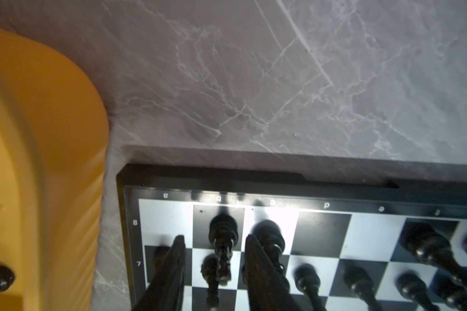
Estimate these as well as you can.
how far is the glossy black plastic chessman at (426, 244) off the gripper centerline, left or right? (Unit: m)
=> 0.122 meters right
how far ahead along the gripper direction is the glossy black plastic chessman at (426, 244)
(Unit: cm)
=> 1.0 centimeters
